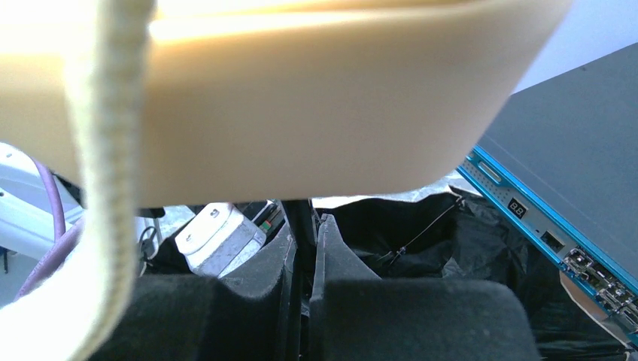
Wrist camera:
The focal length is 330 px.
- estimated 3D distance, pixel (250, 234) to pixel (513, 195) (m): 0.222
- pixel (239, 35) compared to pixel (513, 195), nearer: pixel (239, 35)
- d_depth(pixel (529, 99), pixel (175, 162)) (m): 0.265
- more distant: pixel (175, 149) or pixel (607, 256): pixel (607, 256)
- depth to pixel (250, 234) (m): 0.198
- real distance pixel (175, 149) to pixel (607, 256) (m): 0.283
